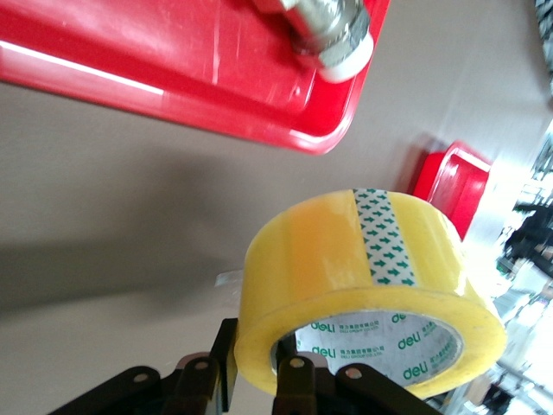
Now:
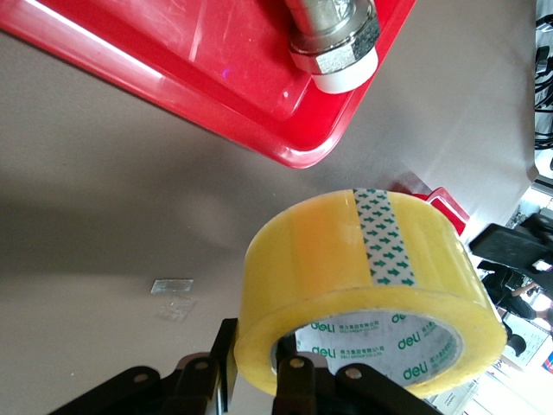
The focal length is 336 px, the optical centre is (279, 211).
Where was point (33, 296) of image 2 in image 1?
[128, 304]
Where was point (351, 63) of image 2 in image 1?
[349, 52]
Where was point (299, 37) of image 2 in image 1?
[300, 40]
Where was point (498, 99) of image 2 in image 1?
[500, 41]
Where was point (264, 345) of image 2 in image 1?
moved
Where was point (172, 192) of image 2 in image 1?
[218, 197]
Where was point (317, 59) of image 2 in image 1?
[319, 56]
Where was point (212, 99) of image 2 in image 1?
[240, 113]
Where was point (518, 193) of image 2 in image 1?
[541, 127]
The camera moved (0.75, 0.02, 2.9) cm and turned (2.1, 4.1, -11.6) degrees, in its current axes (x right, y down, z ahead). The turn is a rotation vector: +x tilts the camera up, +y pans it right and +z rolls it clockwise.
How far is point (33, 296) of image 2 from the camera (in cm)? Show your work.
Match in image 1: (128, 304)
Lens distortion: small
With the camera's turn undone = (128, 304) rotated by (-2.1, -4.1, 11.6) degrees = (79, 285)
Parallax in x = 79 − 33 = 46 px
Pixels from centre = 79 − 279 = -200 px
Depth = (focal length × move right − pixels from centre × move ahead) / parallax = (336 × 0.75 − (-200) × 2.9) / 46 = (252 − (-580)) / 46 = 832 / 46 = 18.1 cm
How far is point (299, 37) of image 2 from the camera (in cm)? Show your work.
Match in image 1: (300, 40)
Lens distortion: small
With the camera's turn undone = (300, 40) rotated by (-2.1, -4.1, 11.6) degrees = (308, 61)
Parallax in y = 61 − 37 = 24 px
Pixels from centre = 61 − 211 = -150 px
Depth = (focal length × move down − pixels from centre × move ahead) / parallax = (336 × 0.02 − (-150) × 2.9) / 24 = (6.72 − (-435)) / 24 = 441.72 / 24 = 18.4 cm
